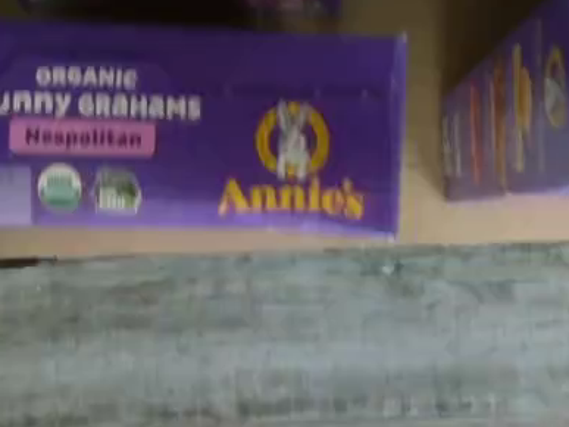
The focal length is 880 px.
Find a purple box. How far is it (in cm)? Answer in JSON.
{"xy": [58, 125], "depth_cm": 19.1}
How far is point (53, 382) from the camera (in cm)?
46.0
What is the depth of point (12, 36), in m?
0.19
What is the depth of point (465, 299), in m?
0.45
